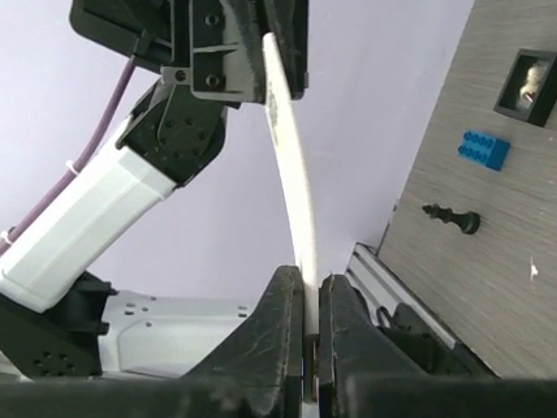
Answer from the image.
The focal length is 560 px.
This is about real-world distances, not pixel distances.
The point at 87,129 from the point at 502,251, distance? Use a full sentence. The segment joining the point at 87,129 and the point at 502,251 has a length of 54.9 cm.
Can you estimate how far the point at 450,293 is from the point at 233,203? Use a full sentence. The real-world distance between the point at 233,203 and the point at 450,293 is approximately 36.7 cm.
So which is further, the point at 87,129 or the point at 502,251? Use a full sentence. Of the pair the point at 87,129 and the point at 502,251, the one farther out is the point at 87,129.
the depth at the point at 380,47? Use a full sentence. The camera sees the point at 380,47 at a depth of 81.1 cm.
The point at 233,203 is how far from the camera? Use a full sentence. The estimated depth of the point at 233,203 from the camera is 83.9 cm.
